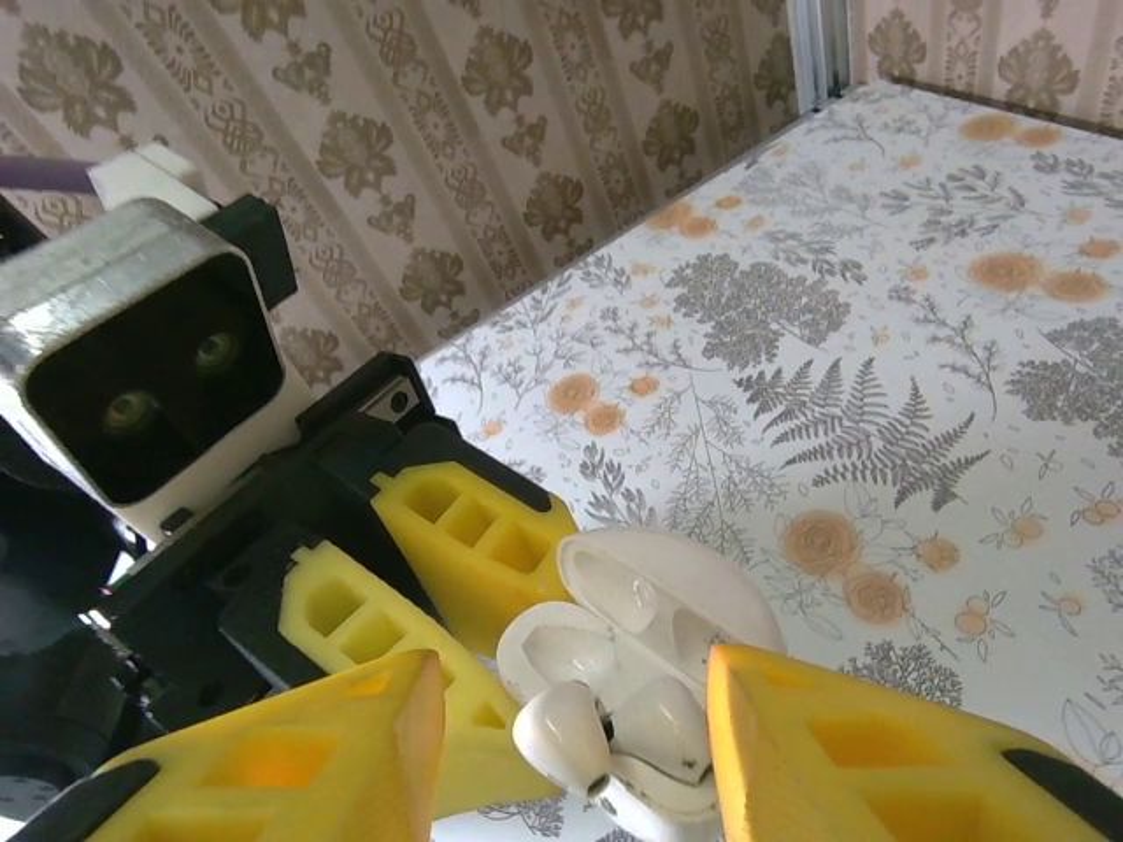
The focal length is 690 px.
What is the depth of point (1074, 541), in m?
0.330
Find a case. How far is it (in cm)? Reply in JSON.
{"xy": [657, 597], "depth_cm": 12.2}
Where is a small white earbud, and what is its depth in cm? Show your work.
Position in the image: (558, 728)
Edges: (532, 699), (608, 774)
Span in pixels = √((608 - 532)² + (774 - 699)²) = 107 px
True span ≈ 1.6 cm
Depth = focal length · true span / span in pixels = 690 · 1.6 / 107 = 10.3 cm
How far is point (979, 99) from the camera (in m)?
0.598
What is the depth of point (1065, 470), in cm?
35.4
